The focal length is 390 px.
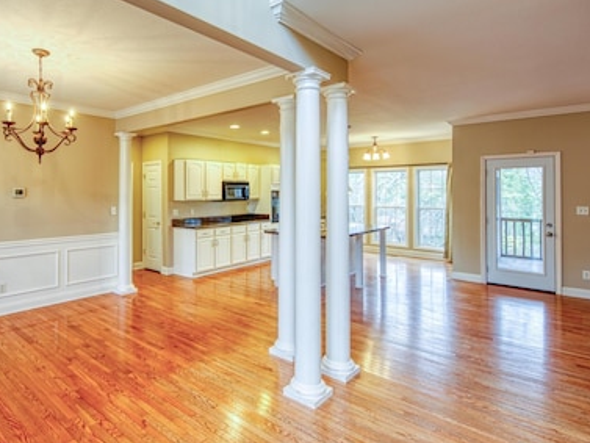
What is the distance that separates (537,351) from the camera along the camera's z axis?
4238mm

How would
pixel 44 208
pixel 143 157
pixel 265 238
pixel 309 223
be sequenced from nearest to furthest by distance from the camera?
pixel 309 223, pixel 44 208, pixel 143 157, pixel 265 238

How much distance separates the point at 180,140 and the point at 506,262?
17.8ft

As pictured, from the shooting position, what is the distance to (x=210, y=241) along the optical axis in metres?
6.62

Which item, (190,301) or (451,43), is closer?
(451,43)

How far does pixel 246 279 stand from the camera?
21.3 ft

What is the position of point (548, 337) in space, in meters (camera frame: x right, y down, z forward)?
(2.41, 1.10, 4.65)

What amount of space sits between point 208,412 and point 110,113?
4.13m

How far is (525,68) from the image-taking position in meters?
3.98

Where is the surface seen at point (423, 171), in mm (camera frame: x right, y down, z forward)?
(2625, -1141, 9163)

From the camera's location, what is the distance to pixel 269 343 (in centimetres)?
393

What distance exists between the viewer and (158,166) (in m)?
6.39

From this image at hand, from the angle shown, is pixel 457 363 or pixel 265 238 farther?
pixel 265 238

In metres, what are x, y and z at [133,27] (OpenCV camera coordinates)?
(-1.10, -1.33, 2.41)

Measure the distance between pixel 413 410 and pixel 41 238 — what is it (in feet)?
14.2

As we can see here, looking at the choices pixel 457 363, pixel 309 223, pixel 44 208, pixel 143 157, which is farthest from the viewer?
pixel 143 157

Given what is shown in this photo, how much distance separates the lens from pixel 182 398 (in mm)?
2816

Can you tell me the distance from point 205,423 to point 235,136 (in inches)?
221

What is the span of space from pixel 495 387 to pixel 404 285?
3175 millimetres

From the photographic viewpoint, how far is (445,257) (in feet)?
28.7

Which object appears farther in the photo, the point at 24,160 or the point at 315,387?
the point at 24,160

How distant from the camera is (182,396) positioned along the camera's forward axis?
283cm

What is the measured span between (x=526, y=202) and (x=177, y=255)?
17.7 ft
